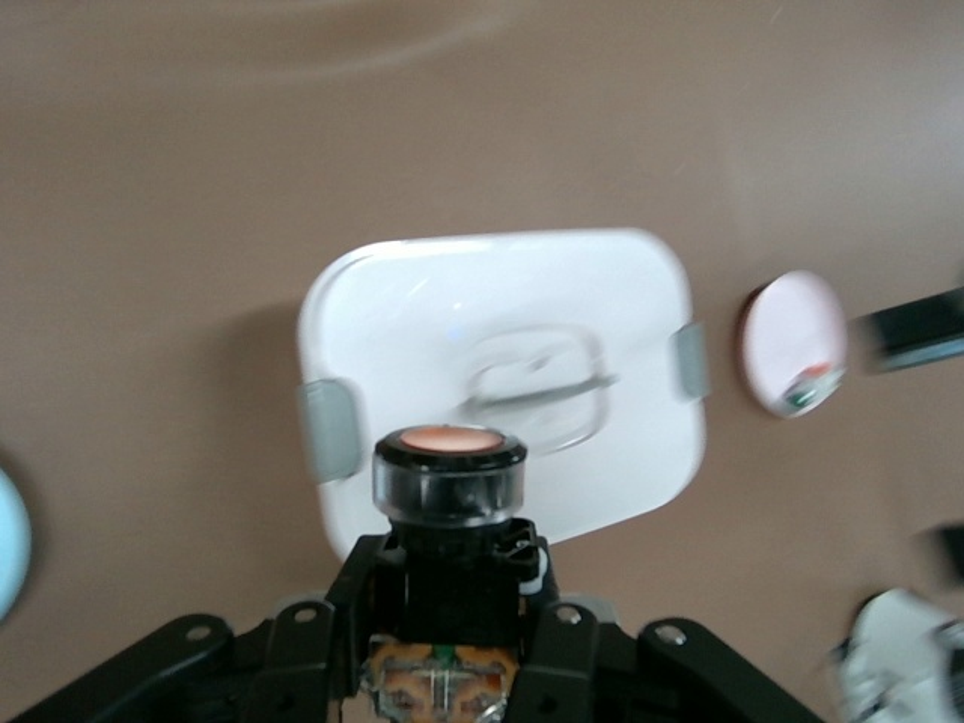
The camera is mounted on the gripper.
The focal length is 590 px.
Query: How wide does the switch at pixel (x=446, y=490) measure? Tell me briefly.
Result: Looks like 1.4 in.
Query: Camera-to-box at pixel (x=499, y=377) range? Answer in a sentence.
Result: That's 17.1 in.
